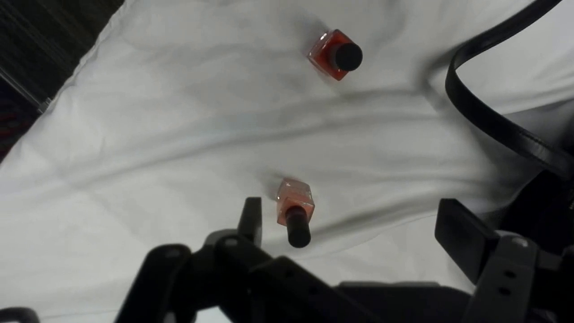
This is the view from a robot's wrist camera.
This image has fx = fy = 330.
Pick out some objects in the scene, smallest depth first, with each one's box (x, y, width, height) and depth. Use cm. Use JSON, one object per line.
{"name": "red nail polish bottle", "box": [308, 30, 55, 51], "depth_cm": 21.3}
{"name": "black strap", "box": [445, 0, 129, 180], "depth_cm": 21.5}
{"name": "red nail polish bottle", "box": [277, 178, 38, 70], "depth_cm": 27.1}

